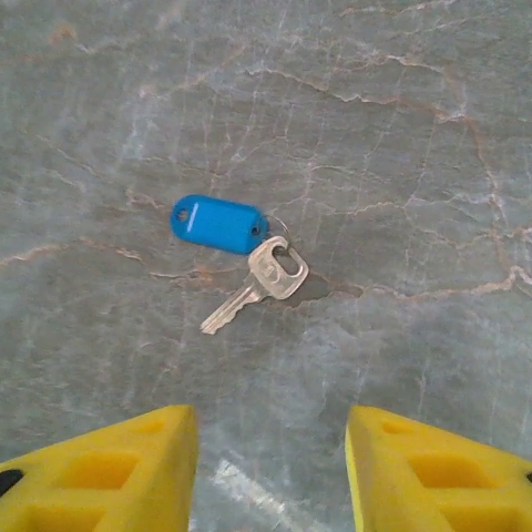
* **the key located at x=265, y=279 distance (gripper tips) (mm):** 91
